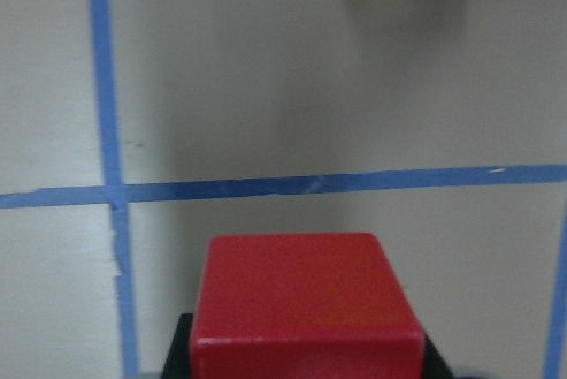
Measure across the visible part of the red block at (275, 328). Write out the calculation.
True size ≈ 4.7 cm
Edge pixels: (193, 328), (421, 328)
Size in the image = 421 - 193 = 228 px
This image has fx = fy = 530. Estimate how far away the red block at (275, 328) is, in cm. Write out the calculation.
Distance from the camera = focal length · true size / size in the image = 530 · 4.7 / 228 = 10.9 cm
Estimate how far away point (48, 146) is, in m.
0.252
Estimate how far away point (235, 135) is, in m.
0.254
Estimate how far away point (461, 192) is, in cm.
26.4
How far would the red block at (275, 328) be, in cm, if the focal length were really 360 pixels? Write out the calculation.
Distance from the camera = focal length · true size / size in the image = 360 · 4.7 / 228 = 7.4 cm
